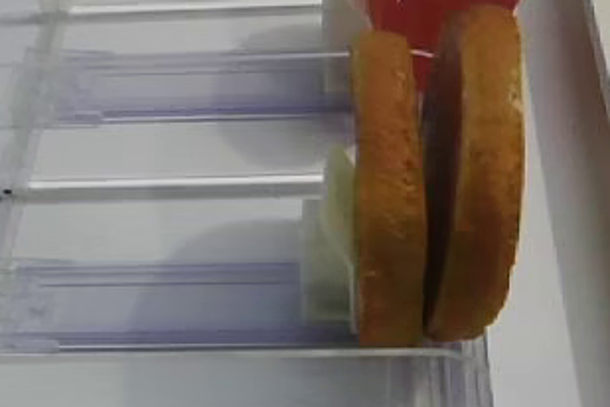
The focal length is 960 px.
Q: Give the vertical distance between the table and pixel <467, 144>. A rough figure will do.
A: 0.10 m
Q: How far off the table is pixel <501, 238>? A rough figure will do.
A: 0.08 m
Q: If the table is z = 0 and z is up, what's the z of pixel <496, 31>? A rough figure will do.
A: 0.10 m
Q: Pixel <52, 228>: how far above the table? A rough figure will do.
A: 0.00 m
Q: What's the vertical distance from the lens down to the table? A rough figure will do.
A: 0.28 m
